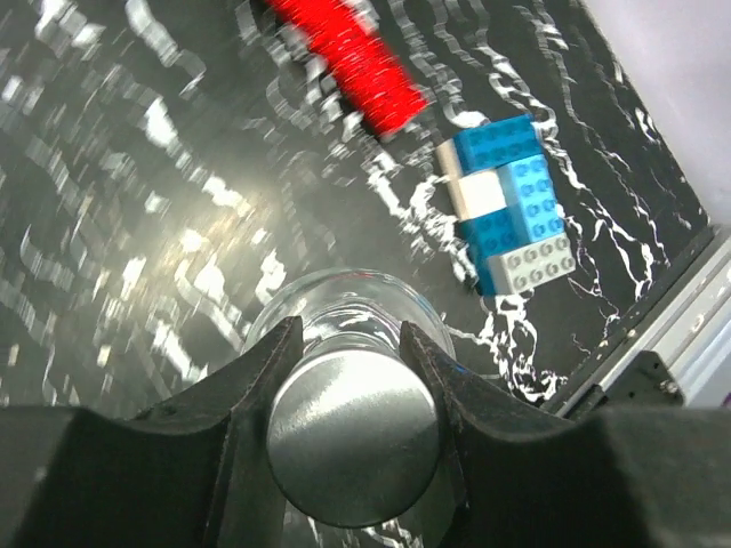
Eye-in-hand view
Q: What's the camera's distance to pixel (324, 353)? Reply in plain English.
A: I'd estimate 8.6 centimeters.
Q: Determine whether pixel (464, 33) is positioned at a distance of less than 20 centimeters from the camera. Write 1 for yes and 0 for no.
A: 0
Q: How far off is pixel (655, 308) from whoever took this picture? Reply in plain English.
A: I'd say 43.3 centimeters.
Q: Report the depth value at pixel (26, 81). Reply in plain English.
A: I'd say 27.4 centimeters.
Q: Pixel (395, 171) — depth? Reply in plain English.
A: Depth: 34.9 centimeters.
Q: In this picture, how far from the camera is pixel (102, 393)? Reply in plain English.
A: About 28.1 centimeters.
